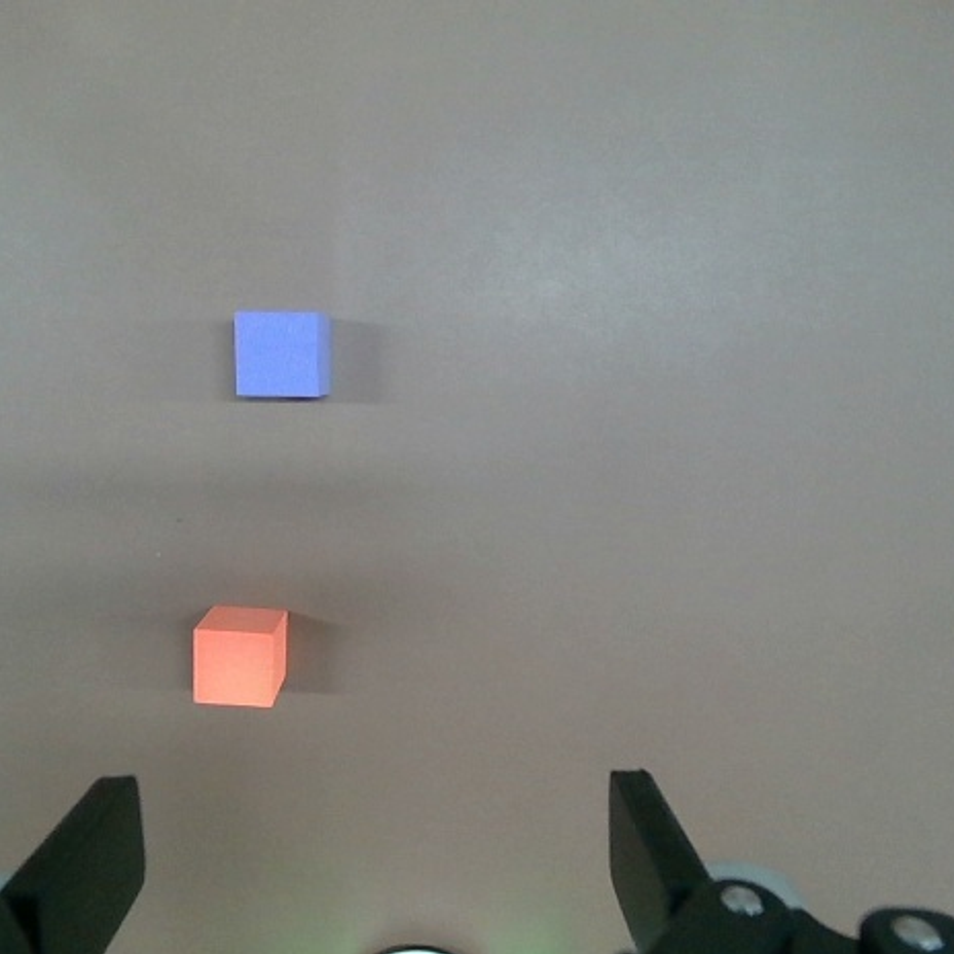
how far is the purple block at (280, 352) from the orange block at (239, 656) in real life A straight line from the orange block at (239, 656) to the purple block at (280, 352) would be 23.4 cm long.
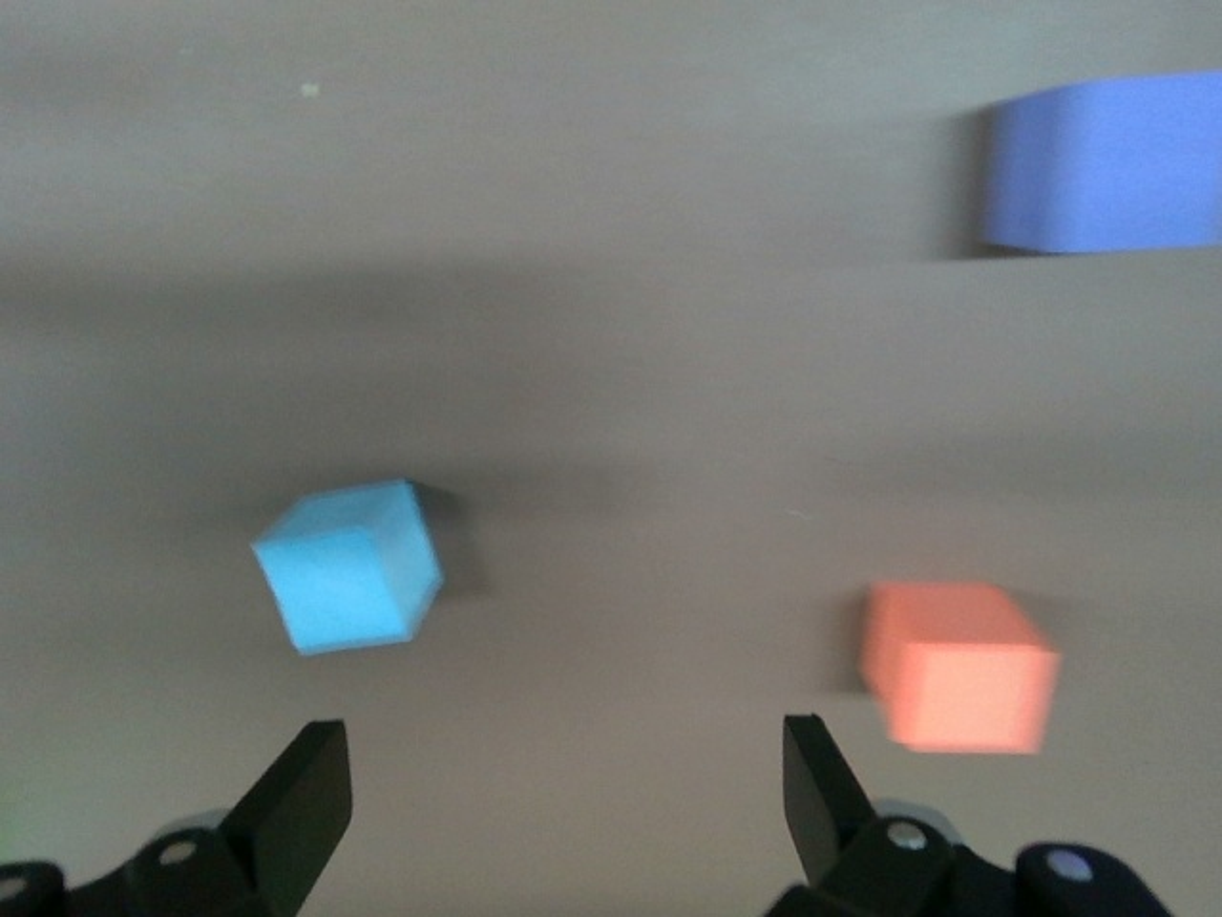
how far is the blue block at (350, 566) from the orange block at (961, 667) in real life A straight line from the orange block at (961, 667) to the blue block at (350, 566) would be 29.4 cm long.
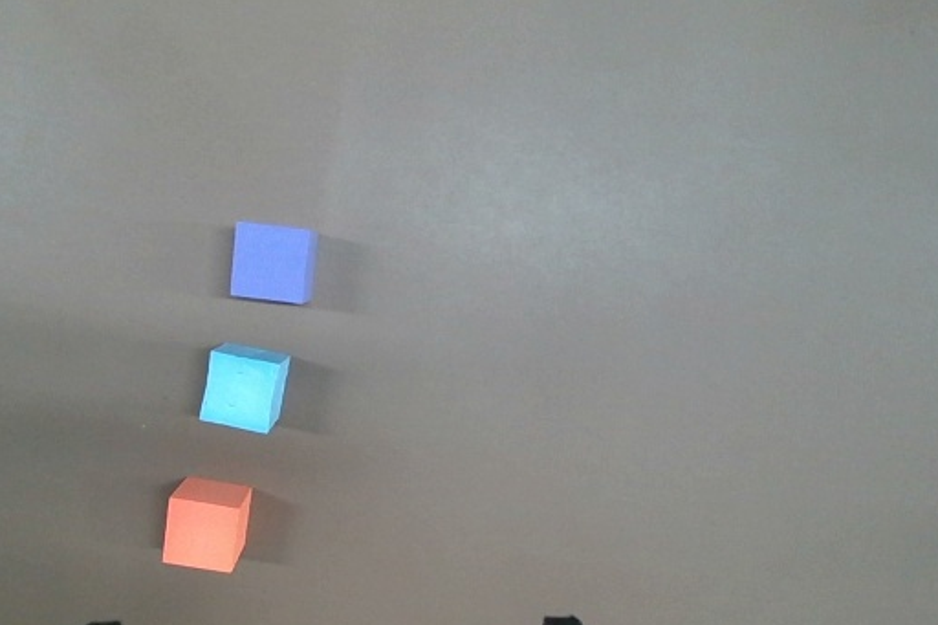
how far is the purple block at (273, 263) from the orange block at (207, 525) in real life A straight line from the orange block at (207, 525) to the purple block at (273, 263) would be 23.2 cm long.
